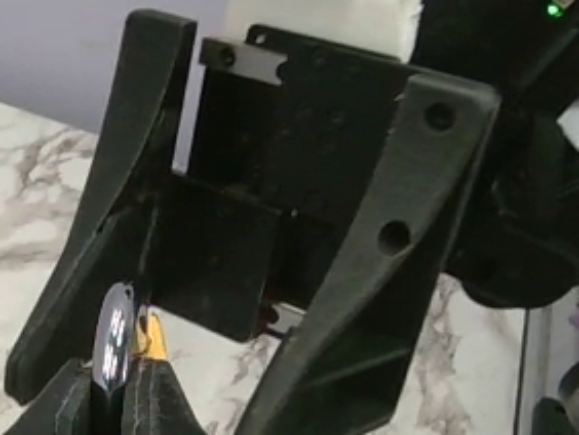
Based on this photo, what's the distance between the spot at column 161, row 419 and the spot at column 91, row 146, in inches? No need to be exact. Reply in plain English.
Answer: The spot at column 91, row 146 lies at a distance from the spot at column 161, row 419 of about 29 inches.
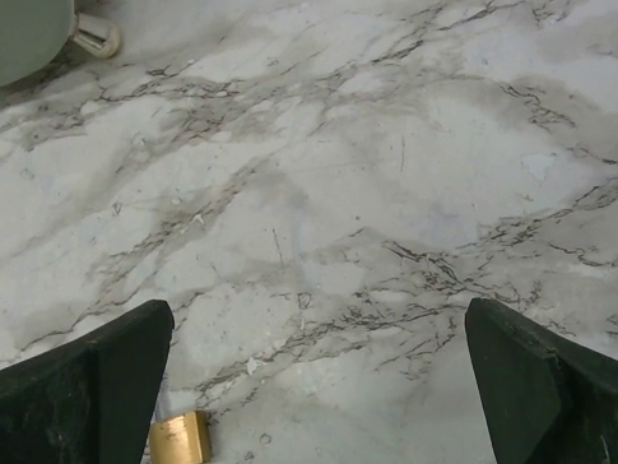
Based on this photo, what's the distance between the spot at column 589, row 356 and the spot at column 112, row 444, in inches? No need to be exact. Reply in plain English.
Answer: The spot at column 112, row 444 lies at a distance from the spot at column 589, row 356 of about 4 inches.
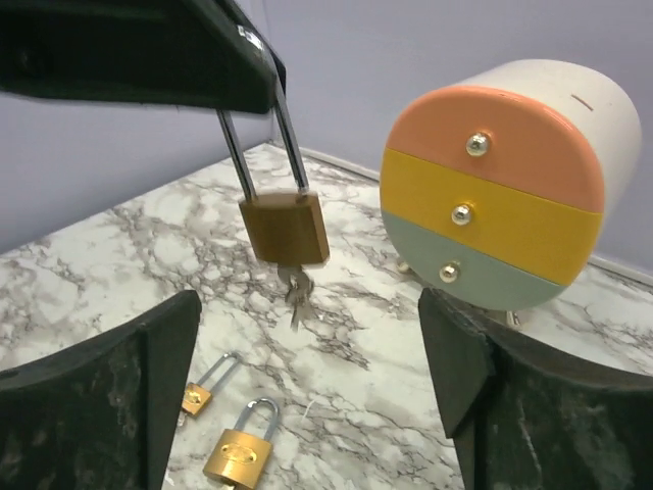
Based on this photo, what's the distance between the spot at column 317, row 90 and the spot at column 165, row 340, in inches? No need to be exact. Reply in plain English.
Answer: The spot at column 165, row 340 lies at a distance from the spot at column 317, row 90 of about 30 inches.
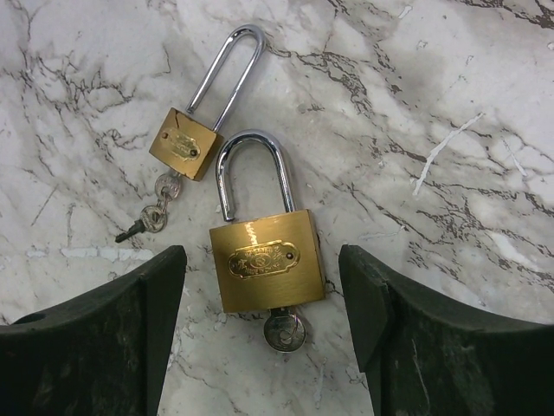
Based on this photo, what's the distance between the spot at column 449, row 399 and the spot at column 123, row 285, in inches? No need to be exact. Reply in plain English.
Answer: The spot at column 123, row 285 lies at a distance from the spot at column 449, row 399 of about 3 inches.
